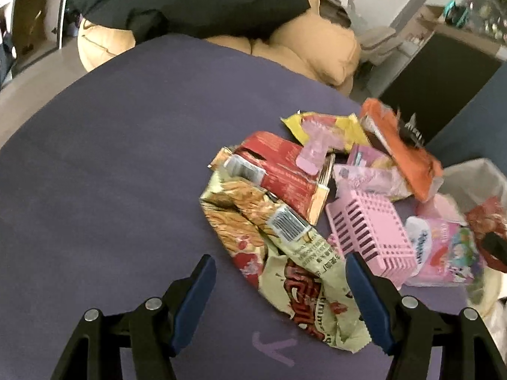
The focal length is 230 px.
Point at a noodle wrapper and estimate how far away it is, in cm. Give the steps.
Location: (278, 252)
Opposite edges: (258, 290), (316, 232)
Span in the image = √((316 − 258)² + (290 − 232)²) = 82 px
True span ≈ 4.8 cm
Depth = focal length × true span ÷ span in the image = 230 × 4.8 ÷ 82 = 13.5 cm
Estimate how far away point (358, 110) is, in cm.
37.8
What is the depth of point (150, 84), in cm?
20.0
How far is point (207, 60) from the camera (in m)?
0.28
